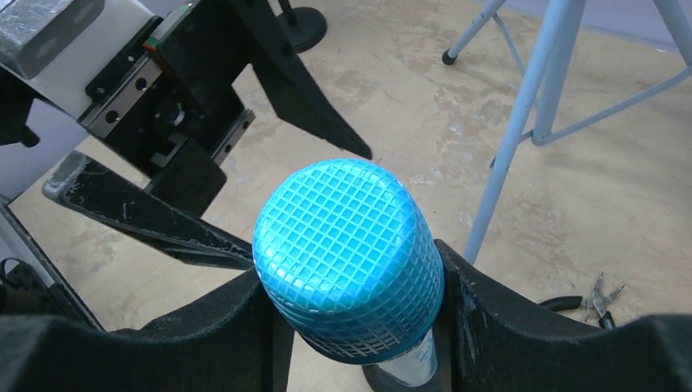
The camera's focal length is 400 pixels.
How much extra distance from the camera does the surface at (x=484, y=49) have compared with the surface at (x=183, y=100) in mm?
353 mm

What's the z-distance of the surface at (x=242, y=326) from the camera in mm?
79 mm

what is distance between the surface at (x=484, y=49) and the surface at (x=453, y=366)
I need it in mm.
568 mm

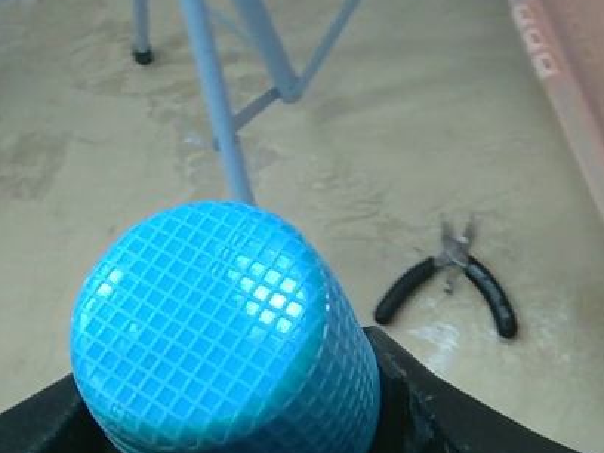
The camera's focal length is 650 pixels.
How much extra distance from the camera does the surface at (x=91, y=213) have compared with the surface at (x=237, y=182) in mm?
179 mm

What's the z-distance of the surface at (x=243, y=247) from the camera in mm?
85 mm

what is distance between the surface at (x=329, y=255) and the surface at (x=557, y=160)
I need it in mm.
171 mm

